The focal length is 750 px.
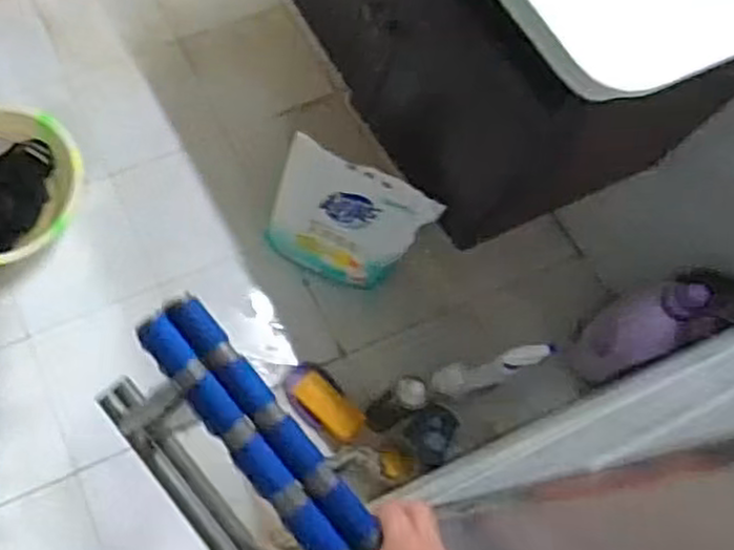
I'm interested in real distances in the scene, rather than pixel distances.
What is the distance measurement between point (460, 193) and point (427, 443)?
0.521 m

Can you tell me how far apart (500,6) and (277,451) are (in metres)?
0.737

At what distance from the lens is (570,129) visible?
1078 millimetres

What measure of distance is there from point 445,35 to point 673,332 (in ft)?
2.210

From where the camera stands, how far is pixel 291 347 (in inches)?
65.60

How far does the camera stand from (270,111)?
6.144 feet

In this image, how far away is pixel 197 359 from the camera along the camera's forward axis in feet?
1.599

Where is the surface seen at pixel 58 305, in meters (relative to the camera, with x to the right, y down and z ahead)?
(-0.649, 0.067, 1.488)

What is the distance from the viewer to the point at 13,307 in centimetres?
147.2

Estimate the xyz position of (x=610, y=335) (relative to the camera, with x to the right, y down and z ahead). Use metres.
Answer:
(0.424, 0.107, 1.545)

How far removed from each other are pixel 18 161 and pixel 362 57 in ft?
2.582

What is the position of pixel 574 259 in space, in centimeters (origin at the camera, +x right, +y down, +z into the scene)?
(41.6, -3.7, 175.5)

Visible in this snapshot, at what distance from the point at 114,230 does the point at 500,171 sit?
0.814 metres

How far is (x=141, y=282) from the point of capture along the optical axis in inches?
61.13

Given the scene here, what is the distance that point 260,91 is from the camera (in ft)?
6.155

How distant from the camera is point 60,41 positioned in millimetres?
1757

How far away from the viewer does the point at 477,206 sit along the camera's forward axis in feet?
4.292

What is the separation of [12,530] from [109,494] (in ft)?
0.639
